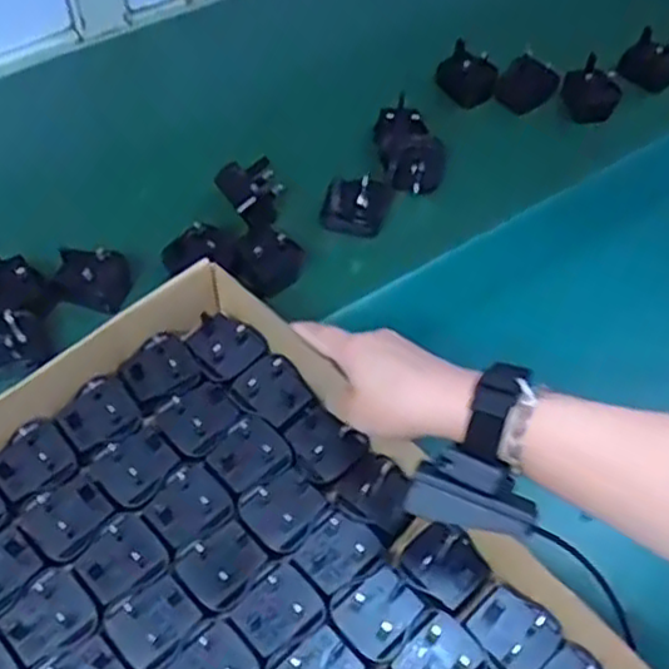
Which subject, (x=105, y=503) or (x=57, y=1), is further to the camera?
(x=57, y=1)

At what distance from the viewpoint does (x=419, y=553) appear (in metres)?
0.494

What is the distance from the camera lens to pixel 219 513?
1.632 ft

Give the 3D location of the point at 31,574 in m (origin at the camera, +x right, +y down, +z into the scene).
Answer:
(-0.179, 0.142, 0.474)

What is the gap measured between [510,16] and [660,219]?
1.386 feet

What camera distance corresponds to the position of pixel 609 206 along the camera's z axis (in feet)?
2.809

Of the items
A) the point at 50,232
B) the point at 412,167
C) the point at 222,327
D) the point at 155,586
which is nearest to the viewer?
the point at 155,586

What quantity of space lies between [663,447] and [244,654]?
25.6 cm

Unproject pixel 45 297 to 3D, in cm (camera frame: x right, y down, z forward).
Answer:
(-21.8, -2.8, 60.9)

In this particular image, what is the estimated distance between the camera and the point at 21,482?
1.645 feet

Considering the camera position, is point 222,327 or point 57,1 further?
point 57,1

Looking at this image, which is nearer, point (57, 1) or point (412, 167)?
point (412, 167)

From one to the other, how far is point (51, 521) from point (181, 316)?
0.538ft

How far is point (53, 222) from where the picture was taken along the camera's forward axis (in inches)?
29.44

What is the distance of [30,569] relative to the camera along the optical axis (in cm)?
47.5

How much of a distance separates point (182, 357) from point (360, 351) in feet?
0.464

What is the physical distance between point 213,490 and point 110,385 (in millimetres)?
103

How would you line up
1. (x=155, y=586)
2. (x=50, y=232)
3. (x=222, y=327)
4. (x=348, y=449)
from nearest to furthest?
(x=155, y=586)
(x=348, y=449)
(x=222, y=327)
(x=50, y=232)

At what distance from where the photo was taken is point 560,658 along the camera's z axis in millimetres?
461

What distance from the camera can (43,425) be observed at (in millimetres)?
523

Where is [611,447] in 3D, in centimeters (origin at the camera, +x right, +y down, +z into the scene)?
(14.1, 5.7, 40.3)

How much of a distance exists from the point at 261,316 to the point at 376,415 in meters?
0.128

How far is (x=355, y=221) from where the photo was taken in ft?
2.155
